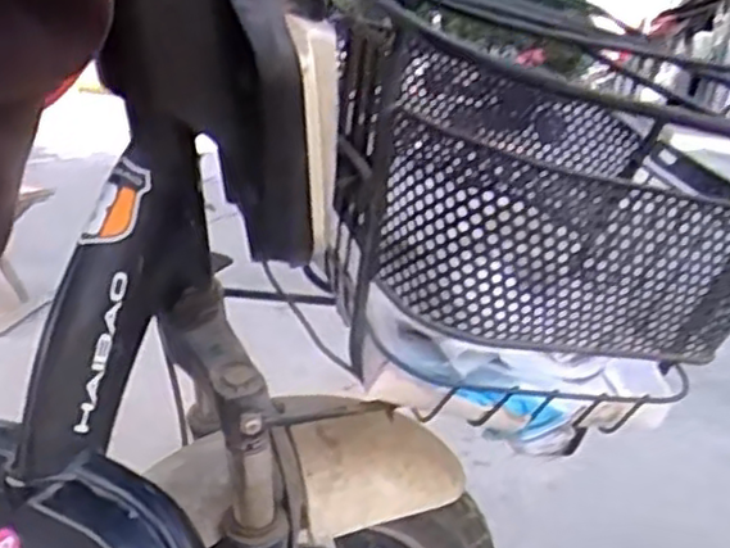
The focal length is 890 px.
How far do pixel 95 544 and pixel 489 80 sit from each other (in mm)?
303

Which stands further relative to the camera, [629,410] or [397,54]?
[629,410]

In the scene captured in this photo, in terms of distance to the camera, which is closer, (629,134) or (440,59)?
(440,59)

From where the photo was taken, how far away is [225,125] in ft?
1.551

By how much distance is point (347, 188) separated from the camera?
0.553 meters

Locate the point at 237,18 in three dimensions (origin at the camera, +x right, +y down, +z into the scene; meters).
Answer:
(-0.064, -0.127, 0.445)

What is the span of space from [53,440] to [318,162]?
21.1cm

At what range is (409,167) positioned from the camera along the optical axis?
47.2cm

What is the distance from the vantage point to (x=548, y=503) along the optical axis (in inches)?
56.85

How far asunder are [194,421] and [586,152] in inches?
15.49

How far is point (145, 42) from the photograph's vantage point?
1.508 feet

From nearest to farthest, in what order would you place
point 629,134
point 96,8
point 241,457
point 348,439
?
point 96,8 < point 241,457 < point 348,439 < point 629,134

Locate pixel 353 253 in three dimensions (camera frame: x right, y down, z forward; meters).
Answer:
(-0.008, -0.013, 0.570)

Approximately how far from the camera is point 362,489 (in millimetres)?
623

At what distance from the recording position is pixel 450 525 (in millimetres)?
725

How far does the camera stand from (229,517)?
0.587m

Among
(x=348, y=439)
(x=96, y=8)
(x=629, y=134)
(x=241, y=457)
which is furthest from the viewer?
(x=629, y=134)

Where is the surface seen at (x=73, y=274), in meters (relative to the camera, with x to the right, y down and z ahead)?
(-0.159, 0.000, 0.474)

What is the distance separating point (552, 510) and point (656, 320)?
979 mm

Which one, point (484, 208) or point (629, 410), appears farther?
point (629, 410)

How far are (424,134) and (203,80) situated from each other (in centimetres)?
11.8

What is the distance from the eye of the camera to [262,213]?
1.648ft

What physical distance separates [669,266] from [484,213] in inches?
4.62
